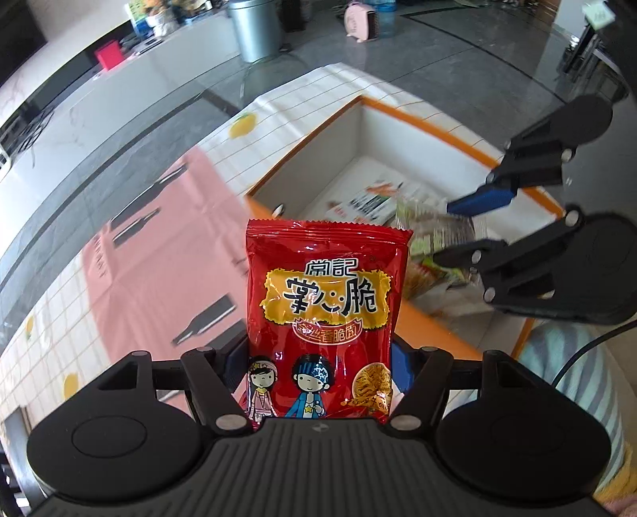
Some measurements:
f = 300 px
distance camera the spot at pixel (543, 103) 45.0 inches
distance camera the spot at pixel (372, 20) 48.9 inches
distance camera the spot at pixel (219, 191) 16.9 inches
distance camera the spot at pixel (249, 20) 42.9 inches
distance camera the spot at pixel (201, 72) 52.2 inches
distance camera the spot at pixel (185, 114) 46.3 inches
